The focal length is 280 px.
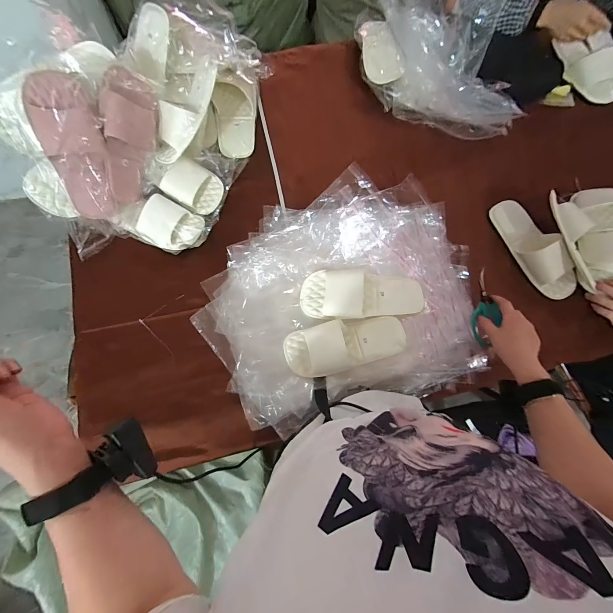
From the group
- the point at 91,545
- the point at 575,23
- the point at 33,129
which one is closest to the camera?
the point at 91,545

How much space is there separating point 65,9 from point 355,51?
93.7cm

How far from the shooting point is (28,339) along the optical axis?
1360 mm

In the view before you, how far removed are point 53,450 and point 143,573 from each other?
157 millimetres

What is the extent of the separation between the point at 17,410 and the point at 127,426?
0.094m

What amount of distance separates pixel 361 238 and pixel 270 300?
0.221m

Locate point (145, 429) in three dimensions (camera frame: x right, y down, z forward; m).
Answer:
(-0.291, 0.222, 0.501)

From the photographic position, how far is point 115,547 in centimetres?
28.1

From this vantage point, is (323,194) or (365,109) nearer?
(323,194)

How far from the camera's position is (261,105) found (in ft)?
2.375

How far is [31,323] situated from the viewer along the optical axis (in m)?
1.379

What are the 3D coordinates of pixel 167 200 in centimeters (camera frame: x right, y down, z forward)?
(-29.9, -22.7, 59.6)

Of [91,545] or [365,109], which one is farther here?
[365,109]

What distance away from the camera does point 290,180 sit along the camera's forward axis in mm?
667

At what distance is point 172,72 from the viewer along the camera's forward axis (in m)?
0.602

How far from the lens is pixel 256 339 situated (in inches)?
20.39

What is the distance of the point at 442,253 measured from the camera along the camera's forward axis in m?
0.583

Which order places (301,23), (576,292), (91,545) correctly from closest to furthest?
(91,545), (576,292), (301,23)

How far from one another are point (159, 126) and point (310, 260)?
423mm

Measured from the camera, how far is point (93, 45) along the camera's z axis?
1.583ft

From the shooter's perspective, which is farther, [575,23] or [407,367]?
[575,23]

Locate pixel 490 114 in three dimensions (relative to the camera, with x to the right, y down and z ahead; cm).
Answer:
(44.5, -46.4, 67.2)

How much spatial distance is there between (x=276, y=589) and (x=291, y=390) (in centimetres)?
31.6
